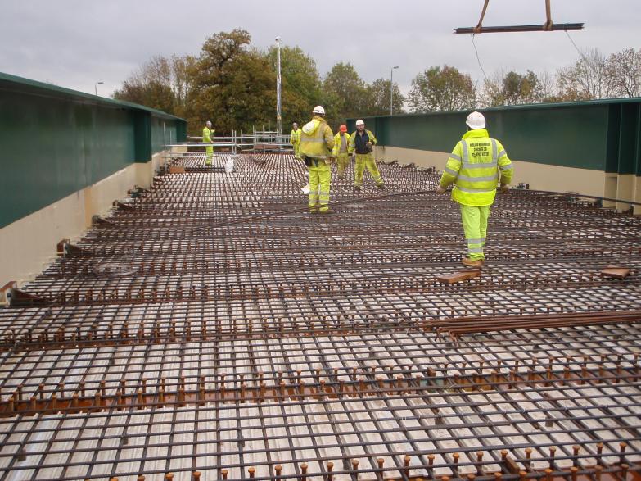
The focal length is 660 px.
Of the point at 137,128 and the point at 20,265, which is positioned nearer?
the point at 20,265

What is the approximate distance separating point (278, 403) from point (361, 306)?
1782mm

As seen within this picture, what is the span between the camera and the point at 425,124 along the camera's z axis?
19.0 meters

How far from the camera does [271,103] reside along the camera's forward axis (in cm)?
4575

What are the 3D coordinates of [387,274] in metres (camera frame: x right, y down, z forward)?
(0.60, 0.30, 5.92)

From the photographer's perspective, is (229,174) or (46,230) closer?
(46,230)

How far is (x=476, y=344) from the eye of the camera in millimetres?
4203

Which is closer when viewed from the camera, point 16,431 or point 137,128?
point 16,431

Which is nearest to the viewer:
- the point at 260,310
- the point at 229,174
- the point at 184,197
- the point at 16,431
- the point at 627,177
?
the point at 16,431

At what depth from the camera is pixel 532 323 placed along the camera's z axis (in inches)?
175

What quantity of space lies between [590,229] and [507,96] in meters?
36.9

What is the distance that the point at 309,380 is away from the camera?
3.70 metres

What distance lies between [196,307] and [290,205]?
563 cm

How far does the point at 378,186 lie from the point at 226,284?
788cm

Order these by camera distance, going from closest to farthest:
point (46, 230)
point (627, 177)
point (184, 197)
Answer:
point (46, 230) < point (627, 177) < point (184, 197)

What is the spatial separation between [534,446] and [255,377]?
1.54 meters

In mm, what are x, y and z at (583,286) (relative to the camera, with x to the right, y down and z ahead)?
(2156, 376, 5414)

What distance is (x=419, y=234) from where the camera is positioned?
25.6 ft

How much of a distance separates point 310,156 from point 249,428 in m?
6.60

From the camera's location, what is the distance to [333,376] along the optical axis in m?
3.67

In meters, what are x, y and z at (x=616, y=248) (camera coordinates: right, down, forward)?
(3.06, 0.08, 6.81)

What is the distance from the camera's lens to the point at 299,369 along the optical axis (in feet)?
12.7

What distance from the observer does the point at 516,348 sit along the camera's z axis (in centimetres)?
415
